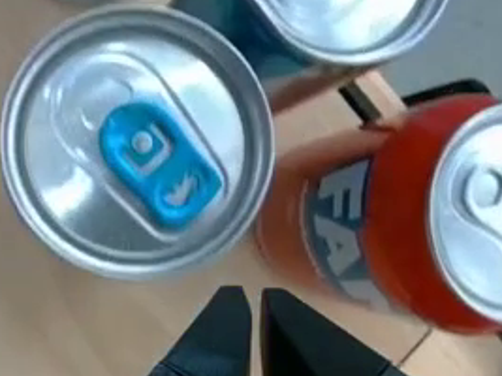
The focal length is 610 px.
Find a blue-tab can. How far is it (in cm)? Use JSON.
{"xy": [134, 132], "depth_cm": 11.4}
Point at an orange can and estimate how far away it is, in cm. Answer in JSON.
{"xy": [435, 217], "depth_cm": 14.5}
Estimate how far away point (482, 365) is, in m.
0.34
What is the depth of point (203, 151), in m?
0.12
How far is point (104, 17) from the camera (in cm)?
11.4
